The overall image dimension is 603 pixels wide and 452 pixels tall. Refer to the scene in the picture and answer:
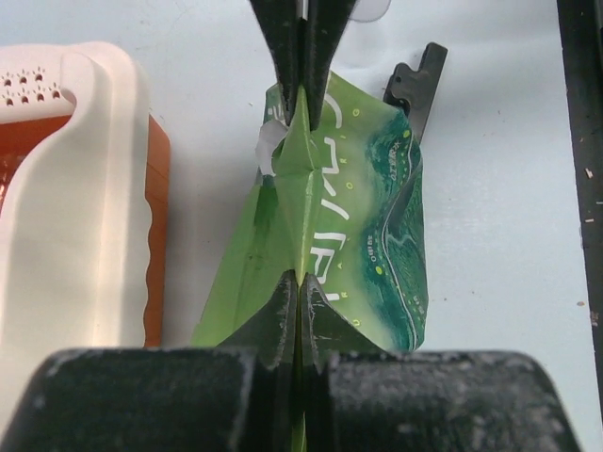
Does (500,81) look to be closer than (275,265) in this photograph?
No

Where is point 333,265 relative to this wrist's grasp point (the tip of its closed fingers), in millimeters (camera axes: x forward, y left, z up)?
(30, -16, 0)

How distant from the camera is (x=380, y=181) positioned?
206mm

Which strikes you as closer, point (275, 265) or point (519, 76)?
point (275, 265)

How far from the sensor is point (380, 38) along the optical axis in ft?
1.193

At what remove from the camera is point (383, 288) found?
20.5 centimetres

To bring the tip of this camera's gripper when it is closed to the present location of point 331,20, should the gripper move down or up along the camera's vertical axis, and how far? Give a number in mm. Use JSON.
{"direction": "up", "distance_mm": 88}

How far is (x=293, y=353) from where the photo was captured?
0.076 metres

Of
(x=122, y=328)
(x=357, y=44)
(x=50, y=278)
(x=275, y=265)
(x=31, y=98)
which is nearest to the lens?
(x=275, y=265)

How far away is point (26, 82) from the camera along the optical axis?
30.5 centimetres

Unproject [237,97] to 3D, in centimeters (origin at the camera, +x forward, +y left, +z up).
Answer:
(38.7, 7.0, 13.9)

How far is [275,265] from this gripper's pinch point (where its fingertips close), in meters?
0.024

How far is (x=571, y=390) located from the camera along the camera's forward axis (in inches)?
10.94

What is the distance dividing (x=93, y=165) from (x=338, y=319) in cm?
23.8

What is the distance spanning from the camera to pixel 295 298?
0.371ft

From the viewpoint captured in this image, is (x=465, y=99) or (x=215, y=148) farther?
(x=215, y=148)

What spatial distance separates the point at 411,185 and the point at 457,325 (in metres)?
0.135

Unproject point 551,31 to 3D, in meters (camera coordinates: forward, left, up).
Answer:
(0.330, -0.224, 0.179)

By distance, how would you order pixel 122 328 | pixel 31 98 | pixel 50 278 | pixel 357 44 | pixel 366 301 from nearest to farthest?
pixel 366 301
pixel 50 278
pixel 122 328
pixel 31 98
pixel 357 44

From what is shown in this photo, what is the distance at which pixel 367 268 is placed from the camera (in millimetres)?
200

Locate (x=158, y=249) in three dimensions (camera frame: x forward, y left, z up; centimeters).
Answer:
(35.2, 14.0, -1.9)

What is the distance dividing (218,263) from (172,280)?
51 millimetres

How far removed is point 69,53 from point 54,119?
0.063 meters

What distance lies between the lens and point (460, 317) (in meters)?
0.303

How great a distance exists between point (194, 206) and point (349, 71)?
0.206m

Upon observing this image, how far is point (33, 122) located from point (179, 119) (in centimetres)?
13.1

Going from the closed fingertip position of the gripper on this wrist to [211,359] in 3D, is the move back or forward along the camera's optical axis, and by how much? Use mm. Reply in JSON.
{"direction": "back", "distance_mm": 116}
